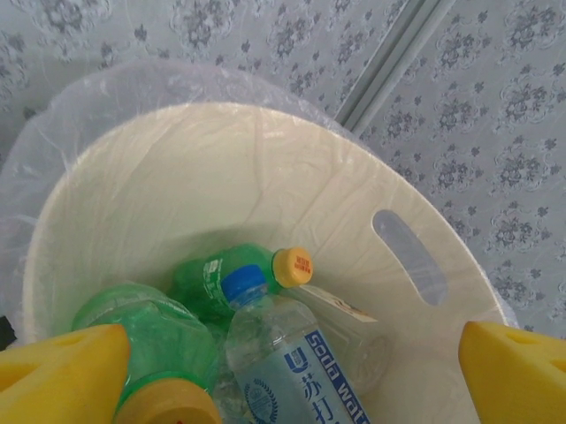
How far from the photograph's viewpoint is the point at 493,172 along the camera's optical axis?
47.6cm

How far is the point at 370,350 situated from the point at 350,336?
0.075 ft

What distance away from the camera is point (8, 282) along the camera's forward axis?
0.384 ft

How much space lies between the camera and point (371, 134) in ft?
1.97

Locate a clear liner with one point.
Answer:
(79, 115)

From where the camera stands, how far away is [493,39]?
0.44 m

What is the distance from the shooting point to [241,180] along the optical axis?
11.56 inches

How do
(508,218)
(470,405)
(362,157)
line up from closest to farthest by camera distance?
(470,405)
(362,157)
(508,218)

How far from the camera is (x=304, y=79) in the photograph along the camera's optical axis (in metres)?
0.48

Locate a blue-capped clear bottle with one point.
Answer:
(292,363)

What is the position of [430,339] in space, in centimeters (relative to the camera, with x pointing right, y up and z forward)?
(10.5, -9.4, 25.4)

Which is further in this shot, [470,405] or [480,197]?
[480,197]

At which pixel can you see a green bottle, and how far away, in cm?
(217,278), 26.9 cm

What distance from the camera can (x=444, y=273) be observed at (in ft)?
0.85

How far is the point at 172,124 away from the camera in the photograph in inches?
8.55

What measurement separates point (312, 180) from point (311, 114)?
0.197 feet

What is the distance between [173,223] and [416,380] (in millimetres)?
220

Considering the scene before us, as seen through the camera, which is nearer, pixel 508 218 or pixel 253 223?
pixel 253 223

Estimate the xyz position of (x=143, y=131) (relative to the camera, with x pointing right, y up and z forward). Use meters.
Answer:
(-0.082, 0.047, 0.198)

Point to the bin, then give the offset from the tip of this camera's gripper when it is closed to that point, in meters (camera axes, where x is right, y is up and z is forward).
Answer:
(265,177), offset (-0.020, 0.066, 0.207)

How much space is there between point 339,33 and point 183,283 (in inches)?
14.39
